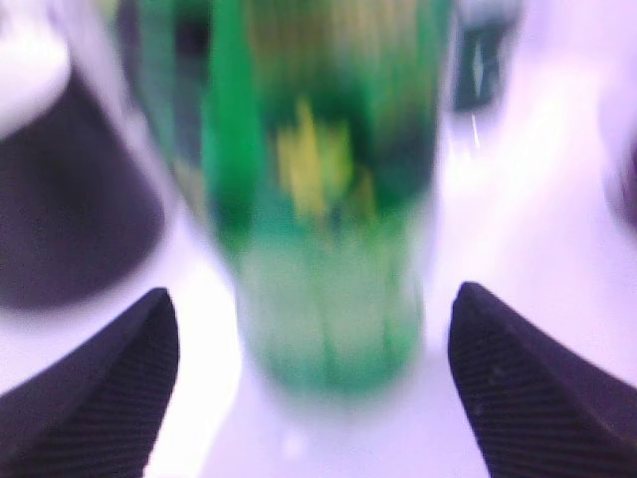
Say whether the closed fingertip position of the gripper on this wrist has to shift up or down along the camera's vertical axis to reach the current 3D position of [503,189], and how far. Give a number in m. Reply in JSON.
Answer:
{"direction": "up", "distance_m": 0.040}

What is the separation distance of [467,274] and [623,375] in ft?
0.202

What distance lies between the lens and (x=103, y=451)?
83 mm

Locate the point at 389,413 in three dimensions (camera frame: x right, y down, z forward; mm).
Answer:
(22, 63, 160)

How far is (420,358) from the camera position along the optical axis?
0.572 ft

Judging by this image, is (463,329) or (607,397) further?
(463,329)

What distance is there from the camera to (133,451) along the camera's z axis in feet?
0.315

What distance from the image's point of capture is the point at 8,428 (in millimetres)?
66

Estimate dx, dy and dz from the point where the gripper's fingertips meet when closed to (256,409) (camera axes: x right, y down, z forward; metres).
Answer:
(-0.020, 0.038, 0.043)

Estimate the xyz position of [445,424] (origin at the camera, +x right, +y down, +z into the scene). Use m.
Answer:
(0.039, 0.064, 0.155)

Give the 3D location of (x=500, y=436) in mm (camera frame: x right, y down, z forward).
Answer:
(35, 42, 95)

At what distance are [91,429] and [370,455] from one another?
98mm

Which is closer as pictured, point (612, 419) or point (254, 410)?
point (612, 419)

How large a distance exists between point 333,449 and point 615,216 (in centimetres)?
16.0

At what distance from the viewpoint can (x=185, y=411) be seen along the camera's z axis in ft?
0.538

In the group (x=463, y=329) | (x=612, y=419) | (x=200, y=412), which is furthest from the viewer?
(x=200, y=412)

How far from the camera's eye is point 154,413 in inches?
4.18

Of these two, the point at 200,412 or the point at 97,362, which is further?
the point at 200,412

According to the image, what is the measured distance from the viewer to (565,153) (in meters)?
0.249

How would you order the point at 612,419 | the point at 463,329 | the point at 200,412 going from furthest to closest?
the point at 200,412
the point at 463,329
the point at 612,419

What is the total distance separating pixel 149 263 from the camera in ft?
0.701

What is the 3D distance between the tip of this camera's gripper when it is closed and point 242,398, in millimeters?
63

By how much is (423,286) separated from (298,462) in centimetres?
8.1

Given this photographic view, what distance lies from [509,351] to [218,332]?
120 millimetres

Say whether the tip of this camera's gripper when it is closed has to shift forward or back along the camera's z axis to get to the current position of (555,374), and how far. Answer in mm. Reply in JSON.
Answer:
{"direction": "back", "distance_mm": 42}

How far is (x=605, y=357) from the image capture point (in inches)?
6.65

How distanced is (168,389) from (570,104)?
255 mm
